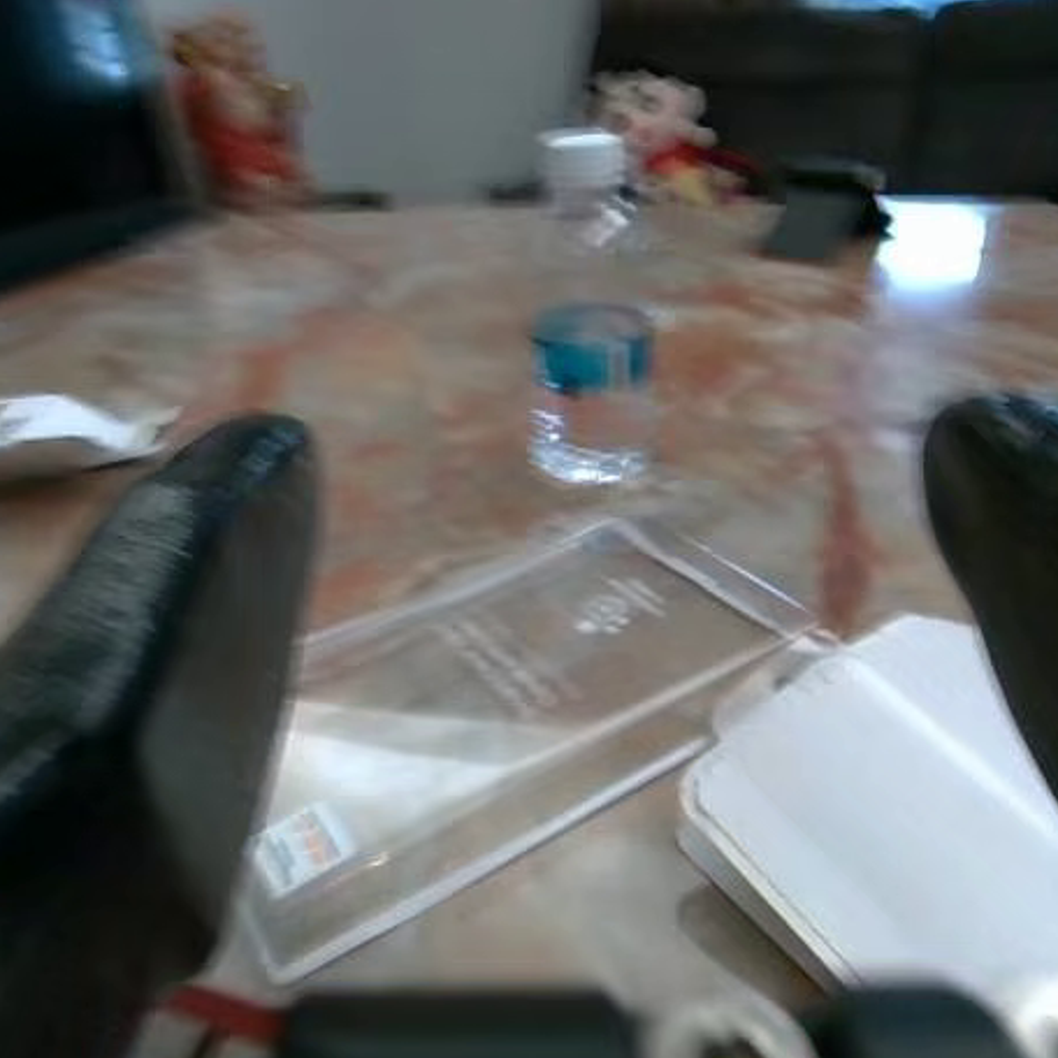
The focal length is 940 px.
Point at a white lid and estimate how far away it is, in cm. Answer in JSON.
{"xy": [581, 156], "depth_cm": 33.2}
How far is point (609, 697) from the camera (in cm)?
26.9
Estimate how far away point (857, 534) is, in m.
0.34
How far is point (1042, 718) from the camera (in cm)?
8.3
